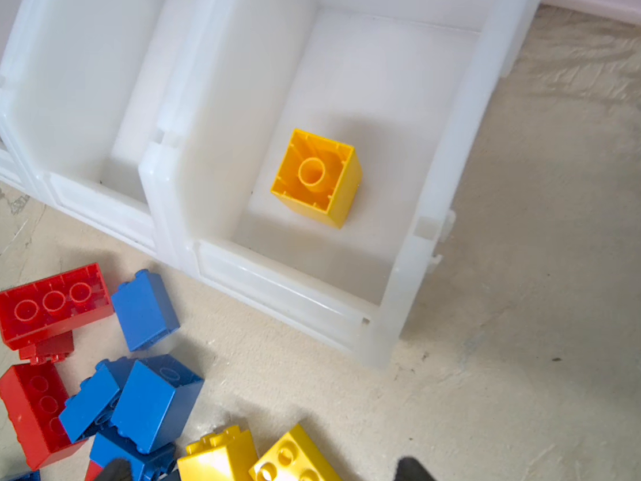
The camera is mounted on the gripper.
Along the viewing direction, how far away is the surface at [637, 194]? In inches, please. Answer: 7.9
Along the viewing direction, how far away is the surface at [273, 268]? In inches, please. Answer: 7.6
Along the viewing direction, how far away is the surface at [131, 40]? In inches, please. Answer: 10.1
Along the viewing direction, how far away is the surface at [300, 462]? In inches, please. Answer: 7.6
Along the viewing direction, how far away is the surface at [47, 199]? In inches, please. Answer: 9.2
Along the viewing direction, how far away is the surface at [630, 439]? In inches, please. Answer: 7.3
